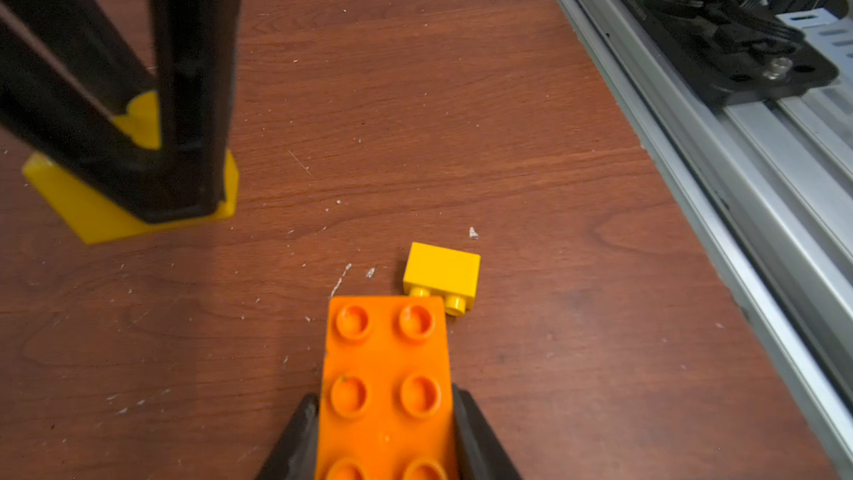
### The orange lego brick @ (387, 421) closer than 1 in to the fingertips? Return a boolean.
true

